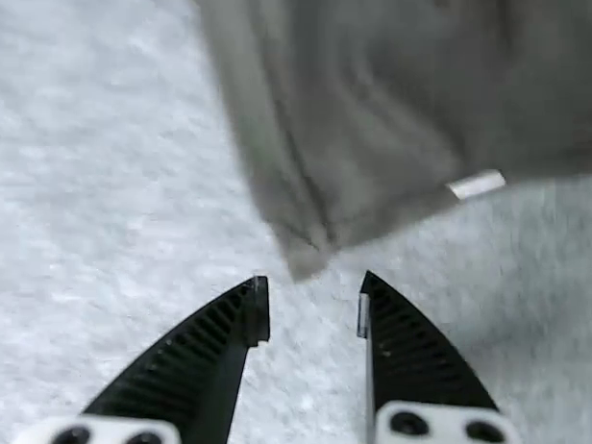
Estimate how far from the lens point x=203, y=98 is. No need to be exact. roughly 6 in
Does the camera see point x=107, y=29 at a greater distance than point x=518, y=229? nope
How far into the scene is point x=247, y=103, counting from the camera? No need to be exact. roughly 6 in
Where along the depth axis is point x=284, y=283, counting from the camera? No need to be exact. roughly 7 in
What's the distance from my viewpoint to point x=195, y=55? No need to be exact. roughly 6 in
